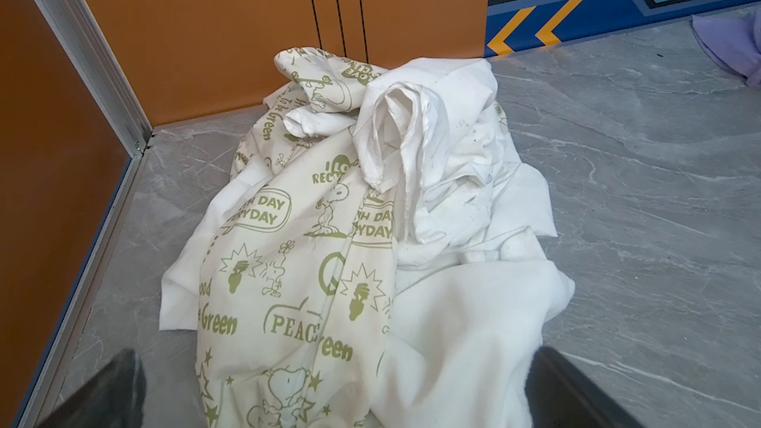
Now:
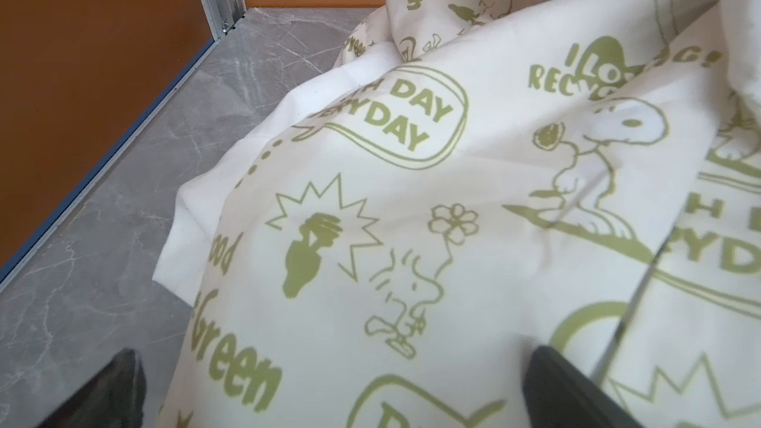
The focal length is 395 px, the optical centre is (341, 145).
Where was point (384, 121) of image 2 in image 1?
[257, 216]
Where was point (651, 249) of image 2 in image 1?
[346, 234]
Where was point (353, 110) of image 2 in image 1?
[244, 215]
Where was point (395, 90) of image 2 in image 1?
[260, 202]
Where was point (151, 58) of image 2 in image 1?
[92, 192]
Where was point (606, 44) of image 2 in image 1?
[340, 157]
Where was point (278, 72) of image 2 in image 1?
[194, 179]
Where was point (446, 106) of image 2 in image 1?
[282, 202]
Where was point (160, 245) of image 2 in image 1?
[156, 311]
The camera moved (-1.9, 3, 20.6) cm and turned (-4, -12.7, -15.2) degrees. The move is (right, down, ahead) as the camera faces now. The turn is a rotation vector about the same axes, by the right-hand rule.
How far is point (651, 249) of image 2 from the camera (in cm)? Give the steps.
Same point in image 1: (346, 234)
Lens distortion: small
Corrected for the turn = (346, 234) rotated by (4, 12.7, 15.2) degrees = (413, 217)
Disparity in x = 413 - 651 = -238 px
Pixels from centre = 413 - 341 = 72 px
Depth = (focal length · move right - pixels from centre · move ahead) / disparity = (395 · (-1.9) - 72 · 20.6) / (-238) = (-750.5 - 1483.2) / (-238) = -2233.7 / (-238) = 9.4 cm
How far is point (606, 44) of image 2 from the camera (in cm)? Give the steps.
Same point in image 1: (340, 157)
Lens distortion: small
Corrected for the turn = (340, 157) rotated by (4, 12.7, 15.2) degrees = (428, 141)
Disparity in x = 428 - 606 = -178 px
Pixels from centre = 428 - 341 = 87 px
Depth = (focal length · move right - pixels from centre · move ahead) / disparity = (395 · (-1.9) - 87 · 20.6) / (-178) = (-750.5 - 1792.2) / (-178) = -2542.7 / (-178) = 14.3 cm
